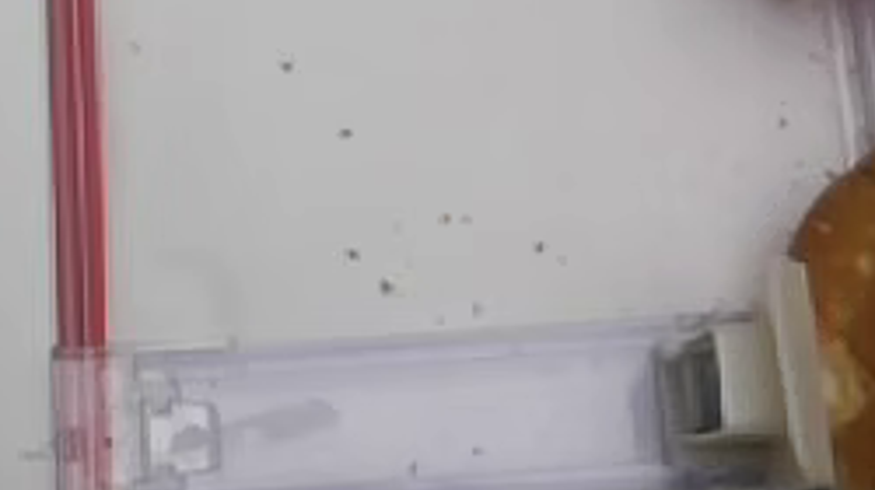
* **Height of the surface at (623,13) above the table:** 0.000 meters
